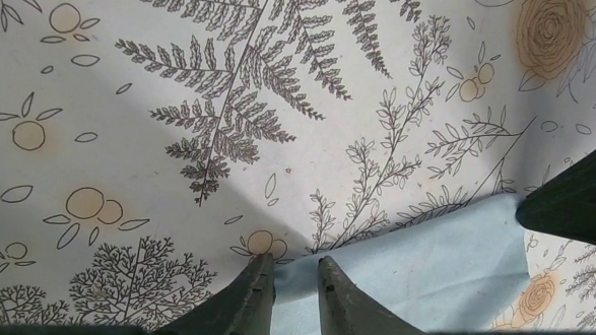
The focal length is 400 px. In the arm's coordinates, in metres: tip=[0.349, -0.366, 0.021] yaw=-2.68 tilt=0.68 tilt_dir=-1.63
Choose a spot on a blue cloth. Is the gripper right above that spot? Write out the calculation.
Blue cloth: pixel (447, 272)
Spot straight below the gripper: (287, 257)
Gap right in the picture ≈ 0.080 m
Gap up in the picture ≈ -0.019 m
Picture right, in the arm's axes = (cos(yaw), sin(yaw)) = (cos(-2.68), sin(-2.68)) = (-0.895, -0.445)
Picture up, in the arm's axes = (-sin(yaw), cos(yaw)) = (0.445, -0.895)
Move = gap right × picture right + gap up × picture up = 0.080 × (-0.895, -0.445) + (-0.019) × (0.445, -0.895) = (-0.080, -0.019) m
Target = tip + move = (0.349, -0.366) + (-0.080, -0.019) = (0.269, -0.385) m
Distance to move = √((-0.080)² + (-0.019)²) = 0.082 m
Lined up (within 0.02 m)? 0.082 ≥ 0.02, so no
